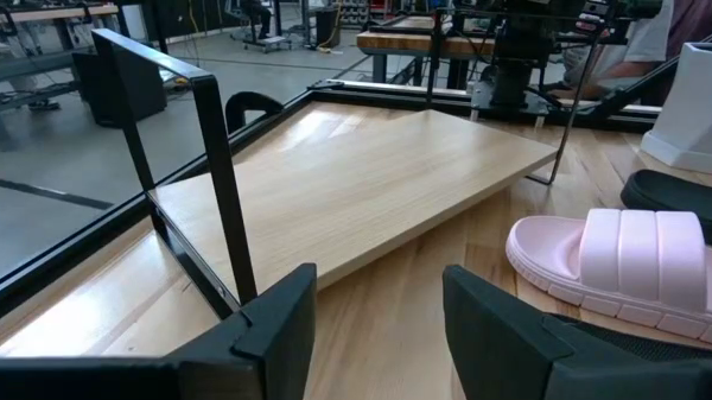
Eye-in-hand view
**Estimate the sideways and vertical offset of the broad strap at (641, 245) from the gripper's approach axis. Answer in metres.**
The alignment correction needed for the broad strap at (641, 245) in the tool frame is 0.194 m to the right and 0.054 m down.

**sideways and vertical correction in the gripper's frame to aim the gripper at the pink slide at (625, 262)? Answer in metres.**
The in-plane displacement from the gripper axis to the pink slide at (625, 262) amounts to 0.183 m to the right and 0.066 m down.

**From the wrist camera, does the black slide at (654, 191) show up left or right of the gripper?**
Confirmed: right.

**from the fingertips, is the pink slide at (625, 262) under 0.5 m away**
Yep

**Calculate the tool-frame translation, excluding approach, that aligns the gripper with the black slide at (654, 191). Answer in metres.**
The alignment correction needed for the black slide at (654, 191) in the gripper's frame is 0.305 m to the right and 0.055 m down.

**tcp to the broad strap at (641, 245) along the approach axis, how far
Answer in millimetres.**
Something like 149 mm.

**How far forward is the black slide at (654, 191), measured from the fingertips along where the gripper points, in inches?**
The black slide at (654, 191): 11.2 in.

